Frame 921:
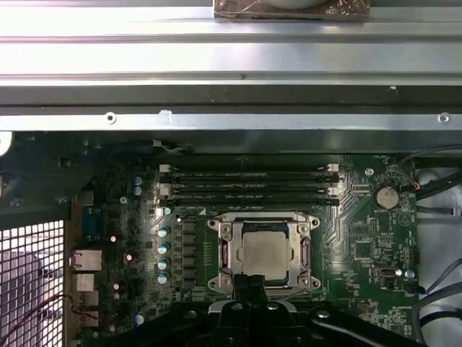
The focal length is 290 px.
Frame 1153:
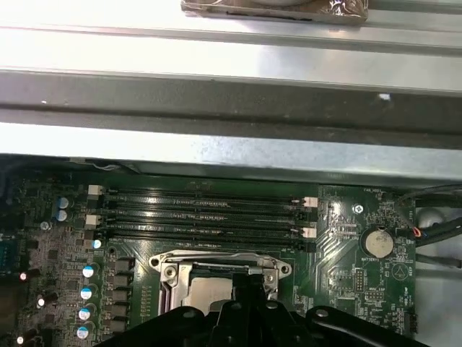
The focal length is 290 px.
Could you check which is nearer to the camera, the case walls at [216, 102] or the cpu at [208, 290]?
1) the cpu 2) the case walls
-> 2
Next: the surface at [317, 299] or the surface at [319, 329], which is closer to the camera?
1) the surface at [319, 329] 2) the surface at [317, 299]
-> 1
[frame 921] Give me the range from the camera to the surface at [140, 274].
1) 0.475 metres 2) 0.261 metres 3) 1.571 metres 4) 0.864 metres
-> 2
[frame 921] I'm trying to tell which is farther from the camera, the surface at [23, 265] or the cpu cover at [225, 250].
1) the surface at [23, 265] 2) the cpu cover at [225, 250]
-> 2
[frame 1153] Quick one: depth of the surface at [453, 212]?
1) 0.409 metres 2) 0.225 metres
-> 2
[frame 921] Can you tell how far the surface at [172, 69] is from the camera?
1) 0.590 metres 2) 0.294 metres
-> 2
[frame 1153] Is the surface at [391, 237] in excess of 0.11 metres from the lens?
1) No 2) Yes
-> 2
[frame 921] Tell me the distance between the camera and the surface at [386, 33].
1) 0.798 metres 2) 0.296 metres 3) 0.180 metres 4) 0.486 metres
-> 2
